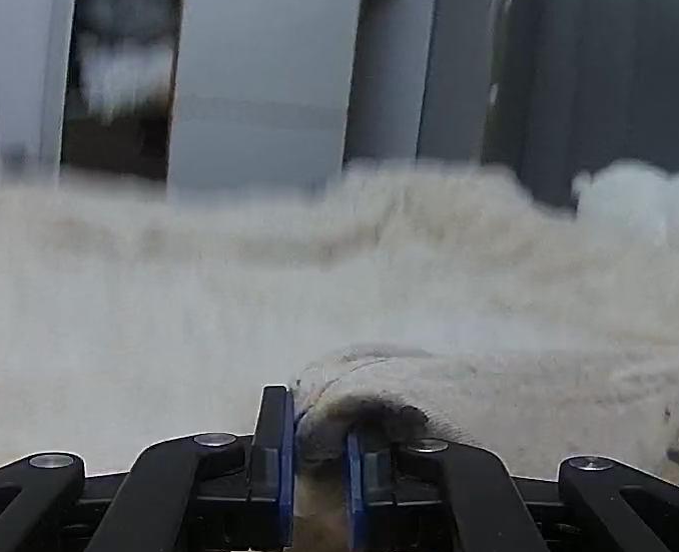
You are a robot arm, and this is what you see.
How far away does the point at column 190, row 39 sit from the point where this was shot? 93.0 in.
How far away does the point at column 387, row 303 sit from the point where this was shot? 45.0 in.
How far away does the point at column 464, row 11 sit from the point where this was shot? 93.6 in.
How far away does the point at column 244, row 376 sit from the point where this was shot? 32.1 in.
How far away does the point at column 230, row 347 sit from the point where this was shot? 35.5 in.
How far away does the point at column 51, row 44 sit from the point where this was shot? 94.7 in.
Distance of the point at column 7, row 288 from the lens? 38.5 in.
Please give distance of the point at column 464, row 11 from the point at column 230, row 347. 72.9 in.
